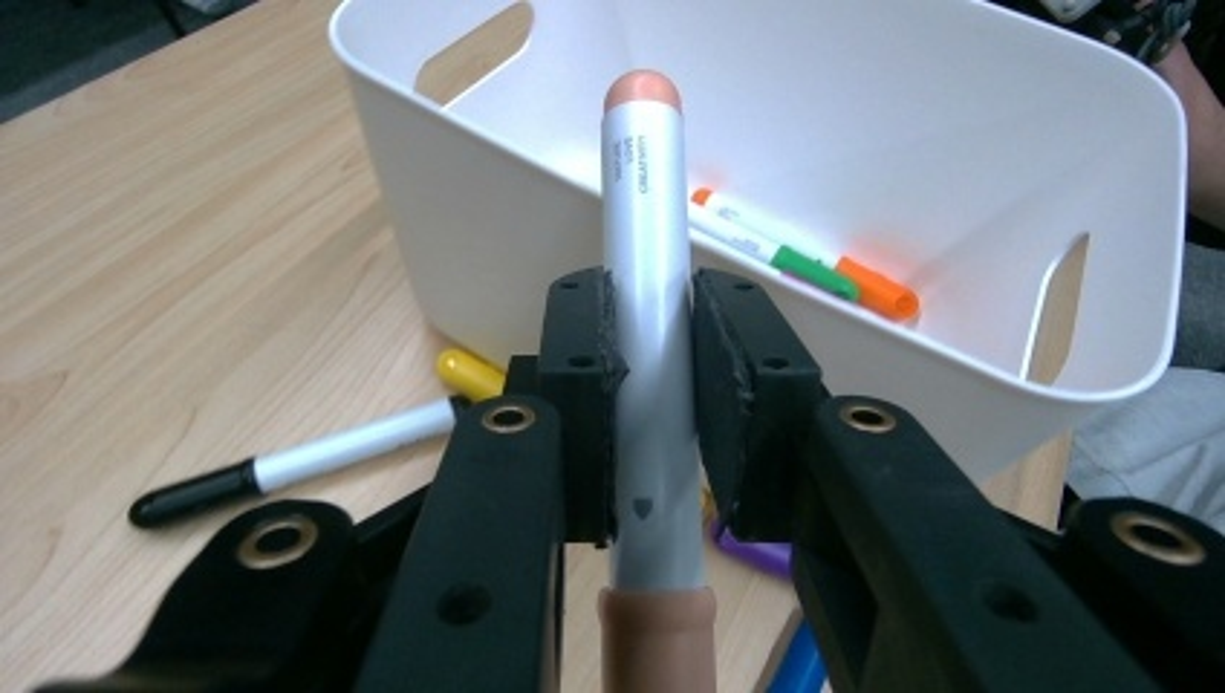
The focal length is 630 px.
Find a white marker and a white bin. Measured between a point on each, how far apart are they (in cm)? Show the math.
White marker: at (645, 290), depth ~ 11.1 cm
White bin: at (478, 186), depth ~ 18.9 cm
Offset in the image plane ~ 6.0 cm
Depth offset = 18.9 - 11.1 = 7.8 cm
Straight-line distance = sqrt(offset in the image plane**2 + depth offset**2) = sqrt(6.0**2 + 7.8**2) = 9.8 cm
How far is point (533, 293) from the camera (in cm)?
22.0
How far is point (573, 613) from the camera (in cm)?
24.4
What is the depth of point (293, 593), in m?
0.055
